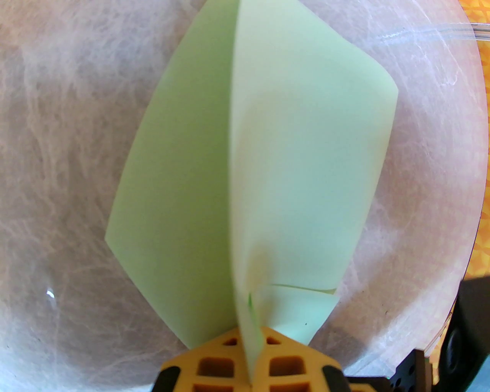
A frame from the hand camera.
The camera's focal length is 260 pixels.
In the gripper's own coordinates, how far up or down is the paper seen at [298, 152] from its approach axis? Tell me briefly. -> It's 0.060 m up in the gripper's frame.
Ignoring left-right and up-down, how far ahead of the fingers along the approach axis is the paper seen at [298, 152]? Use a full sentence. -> The gripper's remaining advance to be level with the paper seen at [298, 152] is 0.019 m.
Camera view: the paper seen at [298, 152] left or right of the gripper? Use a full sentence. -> Compared with the jaws, the paper seen at [298, 152] is off to the right.
